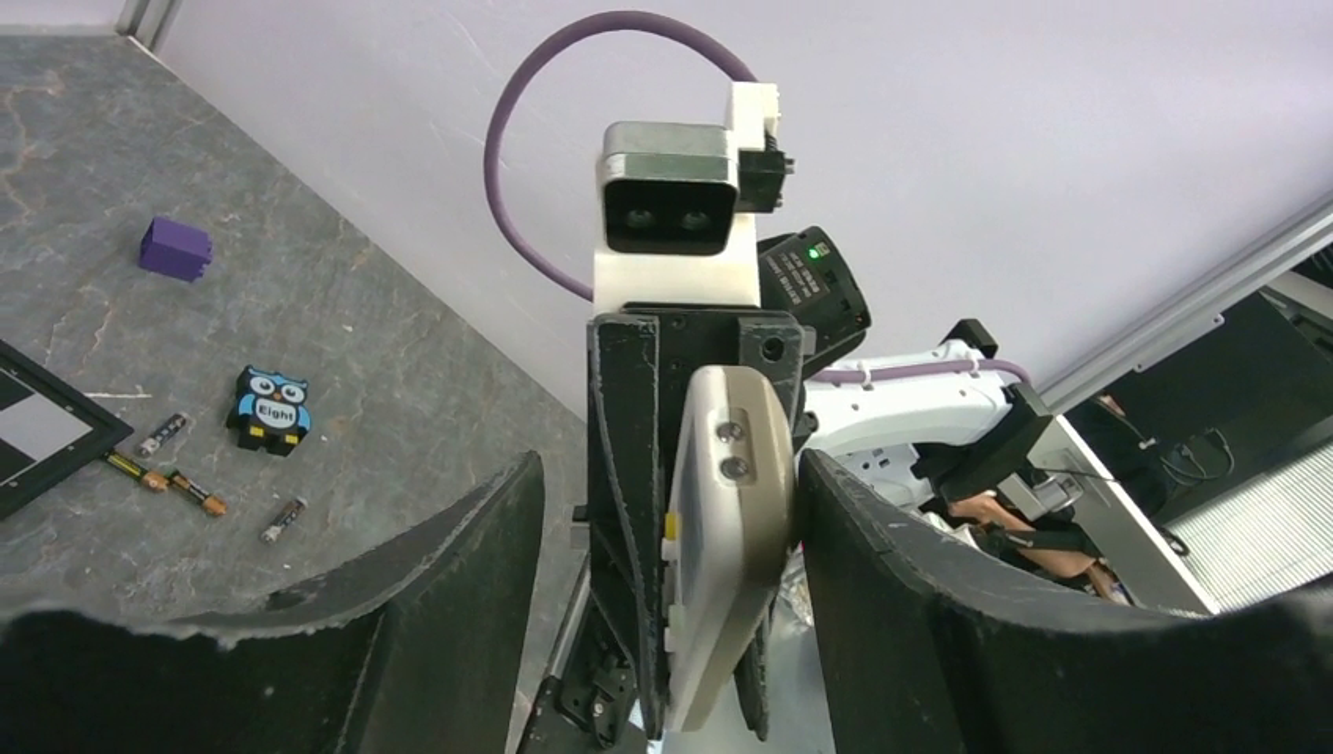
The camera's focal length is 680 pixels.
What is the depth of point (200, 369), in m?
0.523
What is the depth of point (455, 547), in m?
0.092
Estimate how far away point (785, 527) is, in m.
0.122
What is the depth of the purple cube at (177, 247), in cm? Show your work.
True size ~ 4.2 cm
Opposite edges: (168, 275), (185, 225)
Apparent size = sqrt((185 - 168)**2 + (275 - 225)**2) = 53 px
Distance from the camera = focal length * true size / apparent size = 680 * 4.2 / 53 = 53.9 cm
